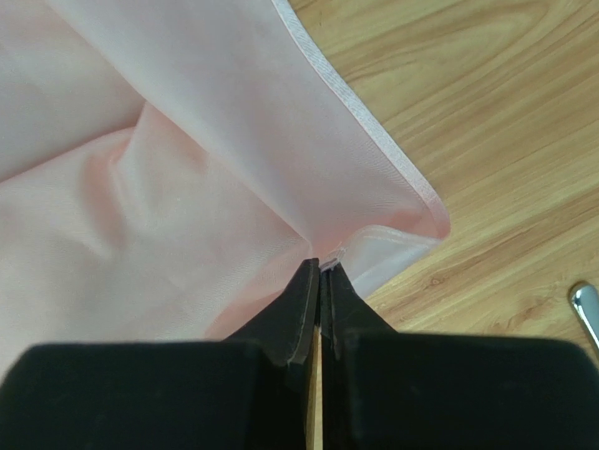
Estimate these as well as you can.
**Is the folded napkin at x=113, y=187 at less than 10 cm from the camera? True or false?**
False.

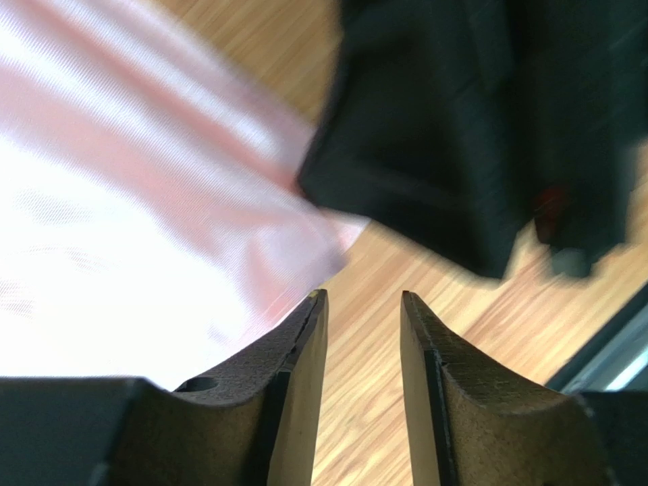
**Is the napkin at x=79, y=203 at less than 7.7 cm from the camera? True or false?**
False.

